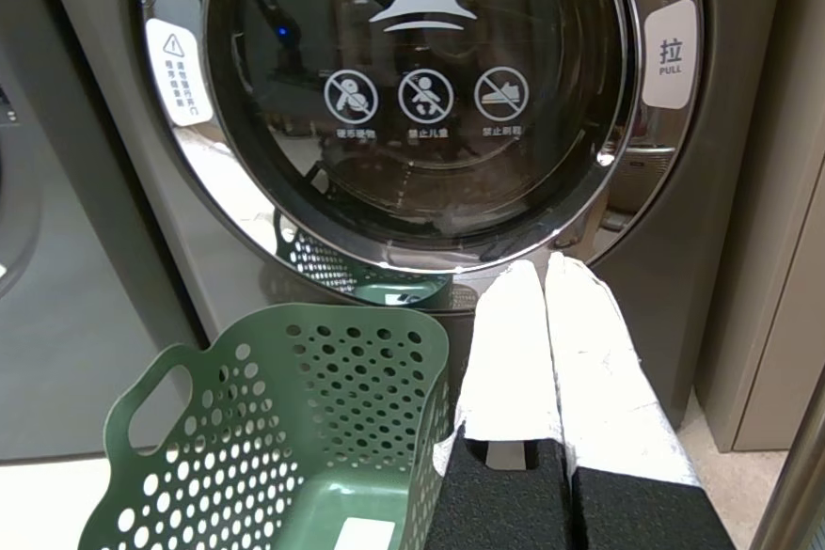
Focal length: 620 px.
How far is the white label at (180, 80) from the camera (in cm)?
55.0
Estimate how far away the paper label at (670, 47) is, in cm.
55.4
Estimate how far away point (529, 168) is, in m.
0.654
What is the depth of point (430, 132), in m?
0.625
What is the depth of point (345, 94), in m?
0.602
